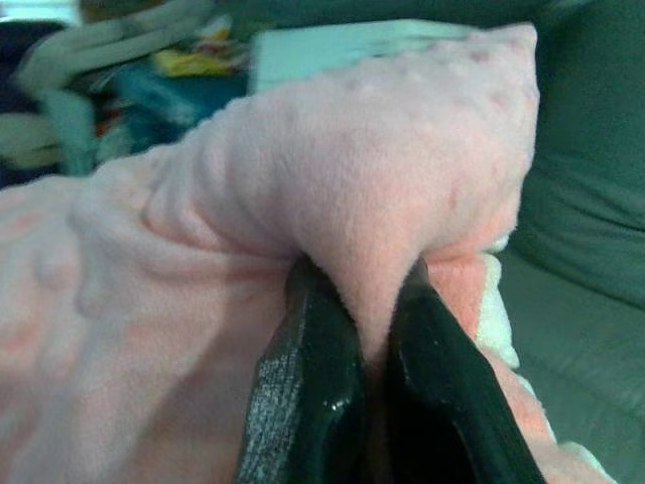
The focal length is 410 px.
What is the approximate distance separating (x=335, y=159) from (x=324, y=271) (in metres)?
0.021

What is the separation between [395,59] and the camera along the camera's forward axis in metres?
0.140

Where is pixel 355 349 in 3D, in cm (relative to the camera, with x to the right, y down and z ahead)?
(0.5, 1.7, 6.4)

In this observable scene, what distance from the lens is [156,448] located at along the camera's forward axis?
3.39 inches

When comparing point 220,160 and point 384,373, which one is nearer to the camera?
point 384,373

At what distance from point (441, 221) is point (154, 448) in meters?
0.076

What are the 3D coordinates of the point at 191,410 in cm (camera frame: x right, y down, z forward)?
(-2.9, 3.9, 9.2)

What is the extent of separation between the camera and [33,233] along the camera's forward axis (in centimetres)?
14.5

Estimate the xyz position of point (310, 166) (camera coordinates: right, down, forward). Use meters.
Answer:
(-0.002, -0.014, 0.078)

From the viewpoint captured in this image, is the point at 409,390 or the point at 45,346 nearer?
the point at 409,390

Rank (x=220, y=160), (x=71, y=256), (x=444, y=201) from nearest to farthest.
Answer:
(x=444, y=201), (x=220, y=160), (x=71, y=256)

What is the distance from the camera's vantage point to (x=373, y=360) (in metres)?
0.067

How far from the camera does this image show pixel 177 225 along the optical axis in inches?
4.34

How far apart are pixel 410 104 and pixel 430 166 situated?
0.079 ft

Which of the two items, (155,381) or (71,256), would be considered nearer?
(155,381)

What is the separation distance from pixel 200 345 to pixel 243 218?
0.110 feet

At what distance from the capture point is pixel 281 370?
0.061m

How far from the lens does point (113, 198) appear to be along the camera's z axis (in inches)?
5.41

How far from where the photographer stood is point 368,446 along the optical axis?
0.067 meters

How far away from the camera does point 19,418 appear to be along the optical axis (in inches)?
4.02

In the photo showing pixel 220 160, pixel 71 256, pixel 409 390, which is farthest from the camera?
pixel 71 256

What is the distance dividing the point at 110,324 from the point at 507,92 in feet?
0.431

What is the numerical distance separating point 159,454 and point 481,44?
162 mm
